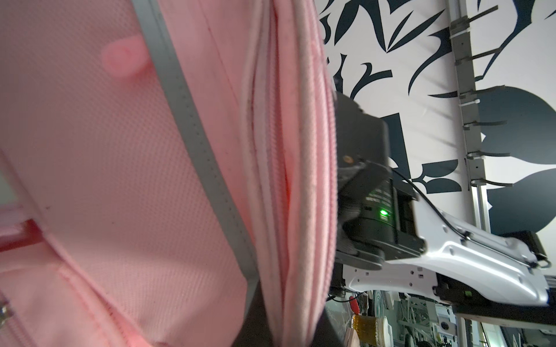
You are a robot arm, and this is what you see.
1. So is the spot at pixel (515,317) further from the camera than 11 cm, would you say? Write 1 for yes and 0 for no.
1
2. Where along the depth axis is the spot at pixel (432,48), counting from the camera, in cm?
50.5 cm.
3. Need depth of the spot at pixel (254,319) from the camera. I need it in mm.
61 mm.
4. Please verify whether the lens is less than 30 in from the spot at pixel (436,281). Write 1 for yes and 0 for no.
1
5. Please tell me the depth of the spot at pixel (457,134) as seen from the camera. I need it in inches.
21.2 in.
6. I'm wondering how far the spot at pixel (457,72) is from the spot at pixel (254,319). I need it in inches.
25.6 in.
